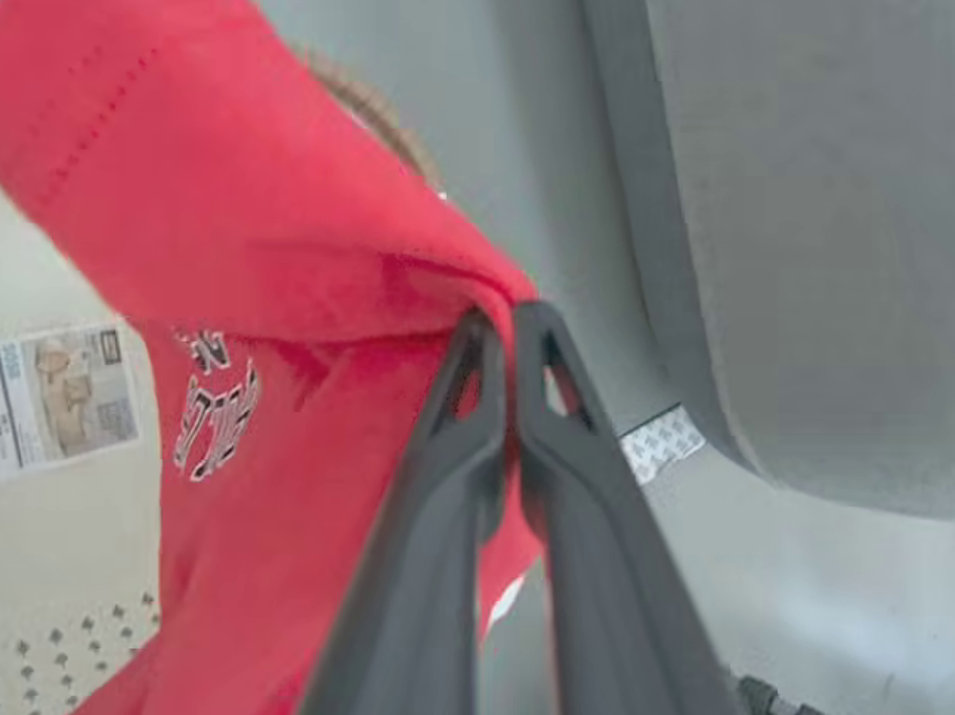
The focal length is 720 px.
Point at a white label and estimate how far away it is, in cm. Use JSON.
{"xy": [21, 404], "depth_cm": 30.7}
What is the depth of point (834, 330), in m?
0.36
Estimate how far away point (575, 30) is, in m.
0.52
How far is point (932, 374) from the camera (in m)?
0.33
